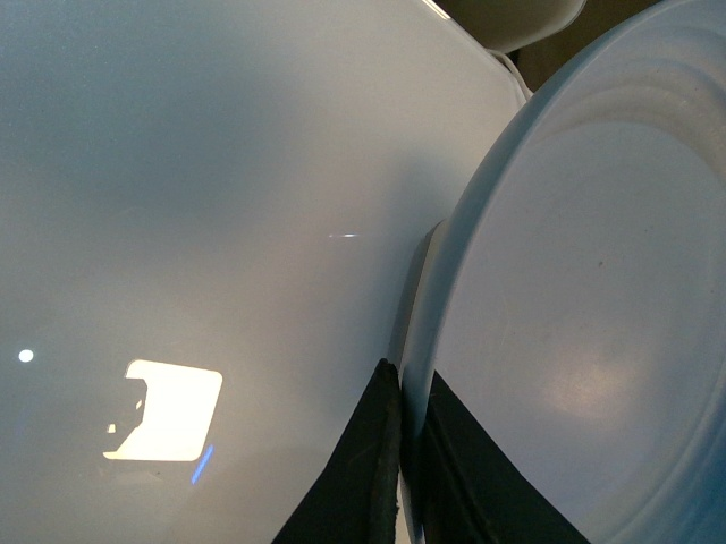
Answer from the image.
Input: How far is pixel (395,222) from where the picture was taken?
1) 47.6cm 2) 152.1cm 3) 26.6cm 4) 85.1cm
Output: 1)
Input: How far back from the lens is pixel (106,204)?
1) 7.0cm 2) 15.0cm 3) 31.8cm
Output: 3)
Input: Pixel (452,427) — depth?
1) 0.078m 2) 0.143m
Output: 1)
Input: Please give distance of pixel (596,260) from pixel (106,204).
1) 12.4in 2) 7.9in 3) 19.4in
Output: 1)
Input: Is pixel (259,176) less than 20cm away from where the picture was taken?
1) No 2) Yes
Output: 1)
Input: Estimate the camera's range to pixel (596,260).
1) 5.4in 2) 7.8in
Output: 1)
